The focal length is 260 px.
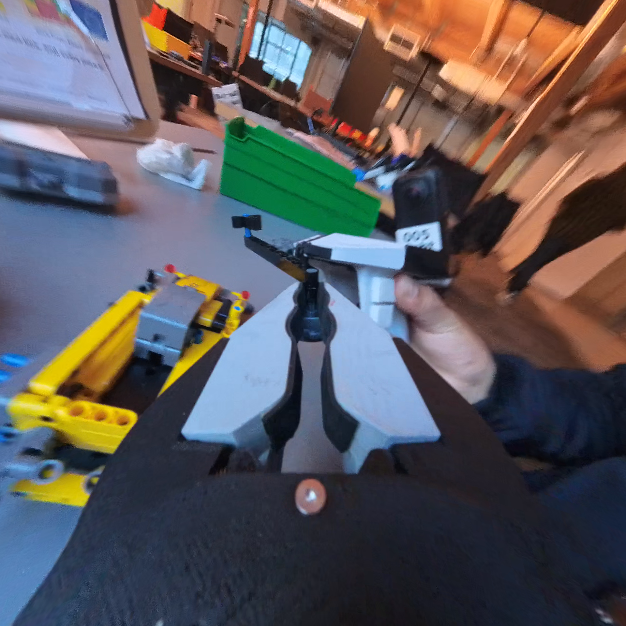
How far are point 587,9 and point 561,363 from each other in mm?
3357

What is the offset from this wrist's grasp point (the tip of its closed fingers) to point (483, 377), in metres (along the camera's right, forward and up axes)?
(0.137, 0.057, -0.067)

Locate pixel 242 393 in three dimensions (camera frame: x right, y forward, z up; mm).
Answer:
(-20, 75, -23)

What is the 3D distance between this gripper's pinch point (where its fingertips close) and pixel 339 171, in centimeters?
57.0

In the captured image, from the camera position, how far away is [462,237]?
2569 mm

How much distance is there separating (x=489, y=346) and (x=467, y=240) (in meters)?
1.066

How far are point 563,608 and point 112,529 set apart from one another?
0.249 feet

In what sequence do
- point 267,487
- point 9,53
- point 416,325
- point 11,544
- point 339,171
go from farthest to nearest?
point 339,171, point 9,53, point 416,325, point 11,544, point 267,487

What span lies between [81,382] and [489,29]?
22.849 feet

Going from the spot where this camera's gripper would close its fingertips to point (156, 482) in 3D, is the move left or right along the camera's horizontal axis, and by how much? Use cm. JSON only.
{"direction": "left", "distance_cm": 3.3}

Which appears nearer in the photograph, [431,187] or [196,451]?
[196,451]

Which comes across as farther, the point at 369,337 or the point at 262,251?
the point at 262,251

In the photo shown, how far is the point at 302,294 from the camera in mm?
126

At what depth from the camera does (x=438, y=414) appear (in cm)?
6.9

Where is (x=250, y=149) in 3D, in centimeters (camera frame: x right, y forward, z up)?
(-9.7, 40.9, 25.5)

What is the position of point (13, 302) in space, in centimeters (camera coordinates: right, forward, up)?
(-19.5, 17.1, 0.7)

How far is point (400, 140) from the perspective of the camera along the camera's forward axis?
3009 millimetres

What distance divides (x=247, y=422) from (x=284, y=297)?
0.062 meters

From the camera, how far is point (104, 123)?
0.941 feet

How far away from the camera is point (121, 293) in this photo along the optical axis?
0.211 meters

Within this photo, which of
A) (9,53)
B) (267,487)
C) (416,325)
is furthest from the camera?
(9,53)

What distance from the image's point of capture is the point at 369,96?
133.1 cm

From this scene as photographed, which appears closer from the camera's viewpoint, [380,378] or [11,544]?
[380,378]

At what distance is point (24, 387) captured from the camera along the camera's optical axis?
0.100 m

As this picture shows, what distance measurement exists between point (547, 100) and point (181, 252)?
418.4 cm

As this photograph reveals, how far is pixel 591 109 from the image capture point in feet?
15.055

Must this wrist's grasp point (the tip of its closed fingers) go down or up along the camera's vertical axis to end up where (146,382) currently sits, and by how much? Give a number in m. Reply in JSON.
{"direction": "down", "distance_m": 0.053}
